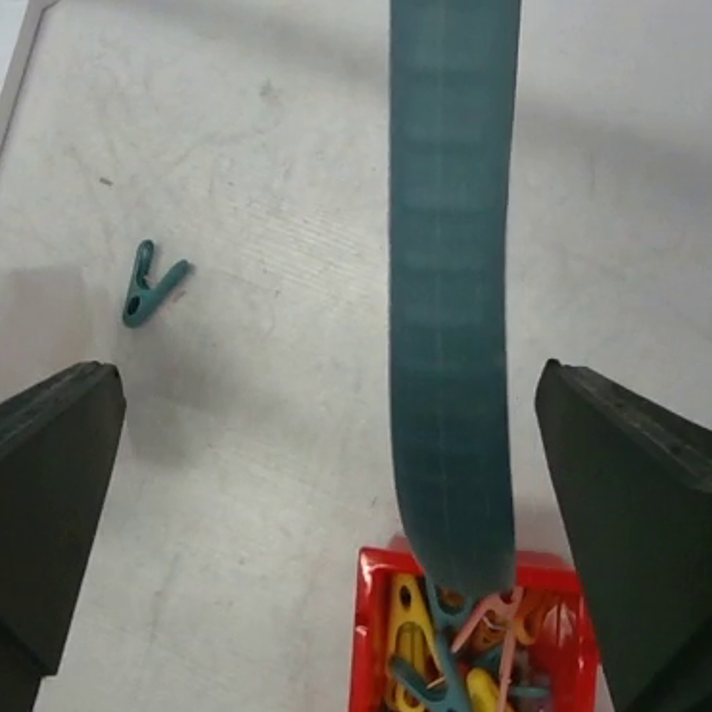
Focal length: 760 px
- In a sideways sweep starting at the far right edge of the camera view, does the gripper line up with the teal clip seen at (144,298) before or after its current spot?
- after
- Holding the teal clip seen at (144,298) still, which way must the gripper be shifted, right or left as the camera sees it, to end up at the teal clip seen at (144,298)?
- left
